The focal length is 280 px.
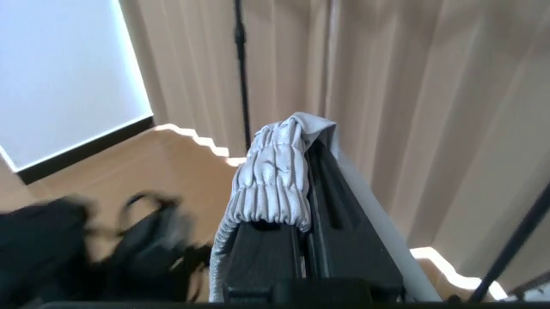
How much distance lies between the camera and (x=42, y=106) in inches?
64.21

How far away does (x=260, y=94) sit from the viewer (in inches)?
43.90

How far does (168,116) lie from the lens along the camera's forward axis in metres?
1.616

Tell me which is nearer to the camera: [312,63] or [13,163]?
[312,63]

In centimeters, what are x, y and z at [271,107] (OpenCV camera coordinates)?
(-0.4, -19.5, 112.8)

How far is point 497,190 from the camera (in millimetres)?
771

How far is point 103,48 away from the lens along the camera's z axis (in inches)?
66.08

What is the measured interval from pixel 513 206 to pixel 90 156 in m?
2.052

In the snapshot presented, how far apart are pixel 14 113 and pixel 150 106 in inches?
29.02

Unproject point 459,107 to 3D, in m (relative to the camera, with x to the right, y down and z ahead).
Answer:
(0.485, -0.126, 0.721)

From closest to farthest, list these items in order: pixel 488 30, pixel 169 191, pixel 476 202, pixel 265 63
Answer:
pixel 488 30
pixel 476 202
pixel 265 63
pixel 169 191

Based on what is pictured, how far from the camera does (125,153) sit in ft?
5.592

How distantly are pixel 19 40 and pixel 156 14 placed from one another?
85.5 centimetres

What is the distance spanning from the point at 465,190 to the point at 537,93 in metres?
0.322

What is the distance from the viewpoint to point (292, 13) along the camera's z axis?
32.07 inches

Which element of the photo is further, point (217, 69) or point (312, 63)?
point (217, 69)

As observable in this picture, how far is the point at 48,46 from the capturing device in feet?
4.988

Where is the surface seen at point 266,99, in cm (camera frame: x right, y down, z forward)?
(-2.5, -22.9, 112.6)

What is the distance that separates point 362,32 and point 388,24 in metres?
0.068

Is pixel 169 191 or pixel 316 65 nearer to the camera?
pixel 316 65

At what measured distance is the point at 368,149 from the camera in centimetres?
95.5

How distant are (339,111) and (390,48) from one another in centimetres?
24.6

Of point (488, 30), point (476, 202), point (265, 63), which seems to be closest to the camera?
point (488, 30)
